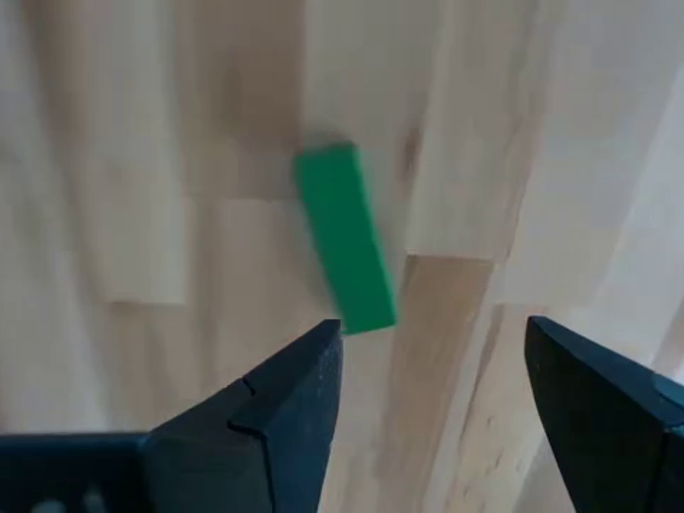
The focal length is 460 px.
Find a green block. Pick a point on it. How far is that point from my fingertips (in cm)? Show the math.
Where the fingertips would meet: pixel (440, 335), depth ≈ 10.9 cm
Green block: pixel (327, 166), depth ≈ 15.9 cm
Ahead = object depth − fingertip depth = 15.9 − 10.9 = 5.0 cm
Right of the fingertips ≈ -3.4 cm
Down from the fingertips ≈ -5.0 cm
Distance = √(ahead² + right² + down²) = √(5.0² + (-3.4)² + (-5.0)²) = 7.8 cm
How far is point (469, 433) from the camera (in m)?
0.247
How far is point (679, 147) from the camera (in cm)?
18.2
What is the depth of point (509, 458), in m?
0.259
